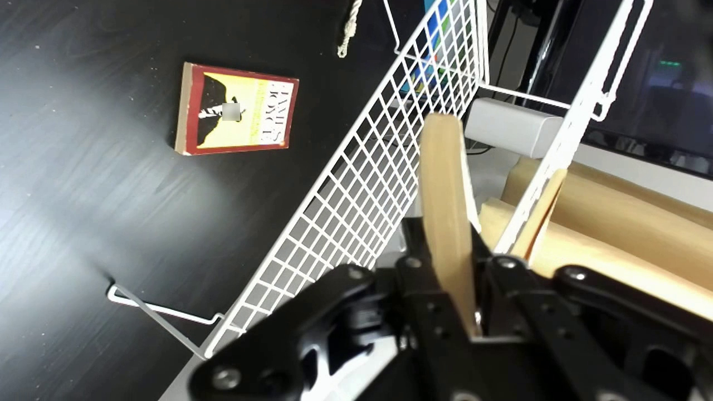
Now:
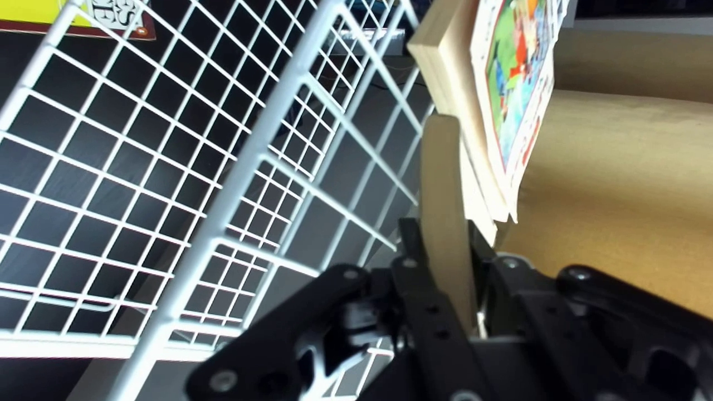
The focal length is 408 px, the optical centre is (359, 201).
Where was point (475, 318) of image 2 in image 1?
moved
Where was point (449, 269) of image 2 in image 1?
moved
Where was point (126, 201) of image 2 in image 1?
[236, 254]
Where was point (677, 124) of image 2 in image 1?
[605, 262]
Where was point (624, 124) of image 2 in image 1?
[573, 253]
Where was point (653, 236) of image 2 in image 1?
hidden
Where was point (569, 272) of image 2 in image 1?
on the gripper
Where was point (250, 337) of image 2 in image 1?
on the gripper
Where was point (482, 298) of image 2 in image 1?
on the gripper
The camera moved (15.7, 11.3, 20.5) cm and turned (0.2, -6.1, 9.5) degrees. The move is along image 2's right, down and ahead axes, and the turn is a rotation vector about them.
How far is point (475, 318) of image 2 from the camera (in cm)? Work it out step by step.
In image 1: it moved, so can't triangulate
Depth ≈ 13.3 cm
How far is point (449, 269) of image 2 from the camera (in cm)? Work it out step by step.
In image 1: it moved, so can't triangulate
Depth ≈ 14.0 cm
